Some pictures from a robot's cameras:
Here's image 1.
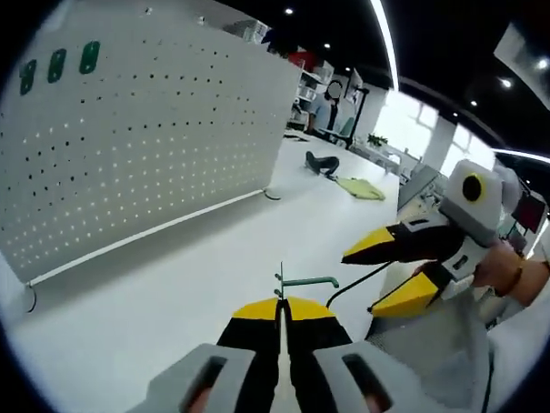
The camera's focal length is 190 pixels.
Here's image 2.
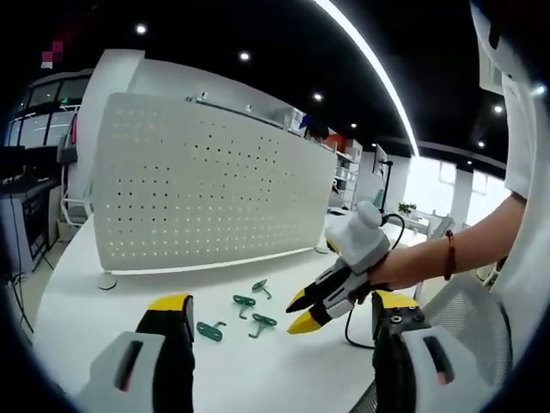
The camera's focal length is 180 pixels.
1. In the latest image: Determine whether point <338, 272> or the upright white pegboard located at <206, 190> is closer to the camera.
point <338, 272>
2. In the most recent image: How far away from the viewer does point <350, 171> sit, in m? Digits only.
4.731
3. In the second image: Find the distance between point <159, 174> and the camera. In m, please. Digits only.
0.292
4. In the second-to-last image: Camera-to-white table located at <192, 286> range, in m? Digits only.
0.262
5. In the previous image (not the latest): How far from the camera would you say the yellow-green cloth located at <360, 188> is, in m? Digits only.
0.825
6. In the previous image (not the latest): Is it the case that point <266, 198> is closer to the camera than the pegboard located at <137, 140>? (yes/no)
No
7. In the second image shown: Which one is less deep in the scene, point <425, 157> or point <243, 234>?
point <243, 234>
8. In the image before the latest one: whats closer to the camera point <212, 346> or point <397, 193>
point <212, 346>
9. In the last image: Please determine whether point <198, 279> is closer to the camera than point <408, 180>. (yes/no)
Yes
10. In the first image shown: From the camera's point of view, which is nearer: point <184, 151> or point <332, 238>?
point <184, 151>
